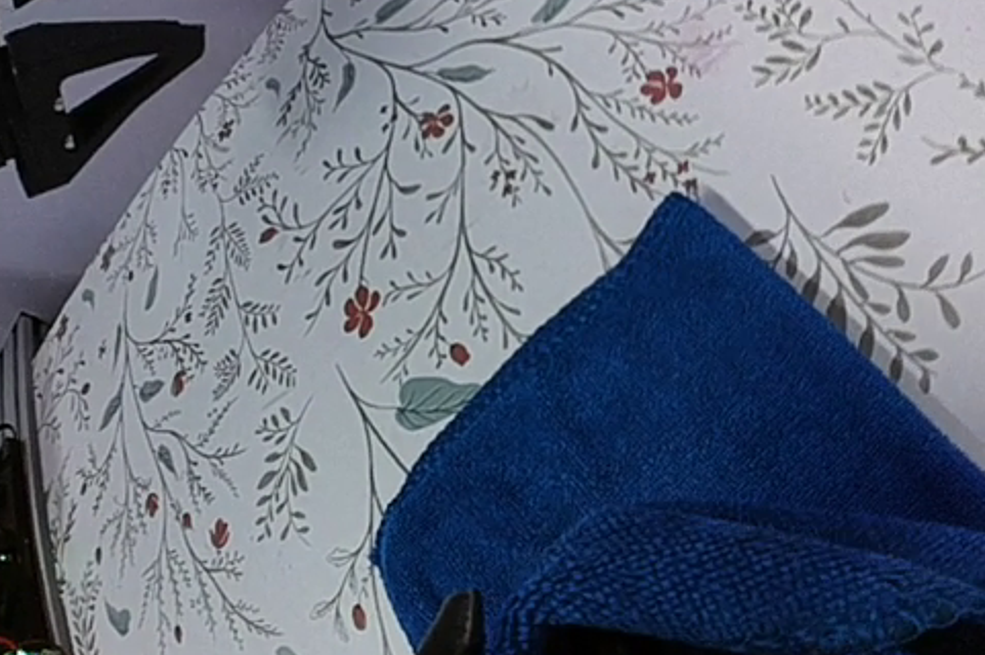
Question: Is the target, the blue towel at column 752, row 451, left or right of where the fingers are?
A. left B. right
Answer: B

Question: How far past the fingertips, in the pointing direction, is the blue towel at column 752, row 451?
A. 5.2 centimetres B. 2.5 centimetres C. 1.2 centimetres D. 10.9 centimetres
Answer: A

